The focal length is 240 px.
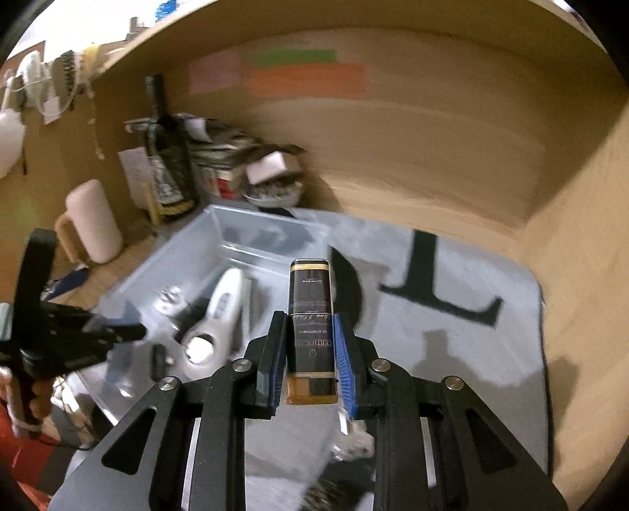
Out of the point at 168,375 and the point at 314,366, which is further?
the point at 168,375

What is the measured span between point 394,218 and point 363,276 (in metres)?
0.178

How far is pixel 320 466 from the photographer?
140 millimetres

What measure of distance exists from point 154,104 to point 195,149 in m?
0.117

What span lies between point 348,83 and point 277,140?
0.572 ft

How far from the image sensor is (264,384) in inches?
2.82

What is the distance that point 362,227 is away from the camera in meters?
0.378

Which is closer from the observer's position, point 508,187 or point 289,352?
point 289,352

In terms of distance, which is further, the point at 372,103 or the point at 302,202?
the point at 302,202

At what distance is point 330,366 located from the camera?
0.104m

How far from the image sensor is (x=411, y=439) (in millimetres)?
46

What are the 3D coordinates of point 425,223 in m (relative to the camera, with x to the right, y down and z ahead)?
(0.212, -0.070, 0.401)

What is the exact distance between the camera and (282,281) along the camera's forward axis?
0.295m

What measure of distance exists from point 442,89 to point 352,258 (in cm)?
29.8

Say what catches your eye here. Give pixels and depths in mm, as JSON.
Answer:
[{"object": "grey felt mat", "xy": [451, 353], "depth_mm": 208}, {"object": "slim dark bottle", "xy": [310, 314], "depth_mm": 119}]

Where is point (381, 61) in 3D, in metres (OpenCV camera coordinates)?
(0.112, -0.304, 0.264)

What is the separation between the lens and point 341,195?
1.442 feet

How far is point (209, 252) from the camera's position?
31.1 centimetres
